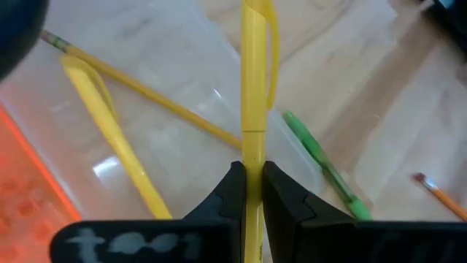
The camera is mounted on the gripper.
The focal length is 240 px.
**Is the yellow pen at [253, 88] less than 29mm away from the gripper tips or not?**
no

